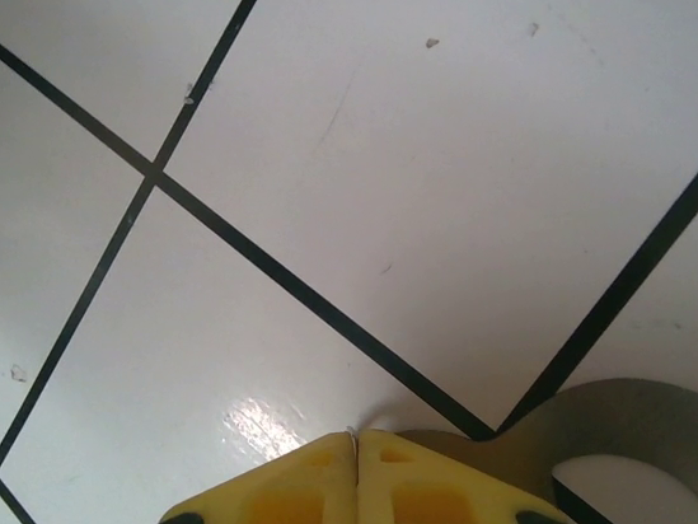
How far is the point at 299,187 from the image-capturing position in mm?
110

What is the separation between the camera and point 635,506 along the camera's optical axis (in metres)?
0.085

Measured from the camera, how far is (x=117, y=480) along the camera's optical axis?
124 millimetres

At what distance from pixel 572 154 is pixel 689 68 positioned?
2.2cm

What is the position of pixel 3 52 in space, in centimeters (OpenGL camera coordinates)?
(-10.0, 6.0, -14.5)

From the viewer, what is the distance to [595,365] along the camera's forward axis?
88 mm

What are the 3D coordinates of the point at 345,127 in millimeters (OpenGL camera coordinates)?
(-1, 28, -107)

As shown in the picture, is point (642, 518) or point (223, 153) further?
point (223, 153)

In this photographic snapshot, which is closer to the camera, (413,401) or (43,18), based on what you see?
(413,401)

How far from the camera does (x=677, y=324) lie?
84mm

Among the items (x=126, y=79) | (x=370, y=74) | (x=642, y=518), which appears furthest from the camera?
(x=126, y=79)

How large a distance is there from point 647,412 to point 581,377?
1.2 cm

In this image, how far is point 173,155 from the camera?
122 mm

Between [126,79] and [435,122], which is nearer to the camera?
[435,122]

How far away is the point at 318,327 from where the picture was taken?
0.351ft

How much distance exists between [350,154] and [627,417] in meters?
0.072

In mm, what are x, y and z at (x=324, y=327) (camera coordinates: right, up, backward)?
(-5, -14, -107)

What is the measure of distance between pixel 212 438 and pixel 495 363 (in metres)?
0.066

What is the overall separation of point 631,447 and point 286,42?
4.16 inches

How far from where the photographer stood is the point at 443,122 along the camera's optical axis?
0.326 ft

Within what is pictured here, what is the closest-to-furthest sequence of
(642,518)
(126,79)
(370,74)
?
(642,518) < (370,74) < (126,79)

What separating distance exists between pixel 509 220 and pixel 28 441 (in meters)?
0.138

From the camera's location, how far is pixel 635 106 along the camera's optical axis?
0.288 feet
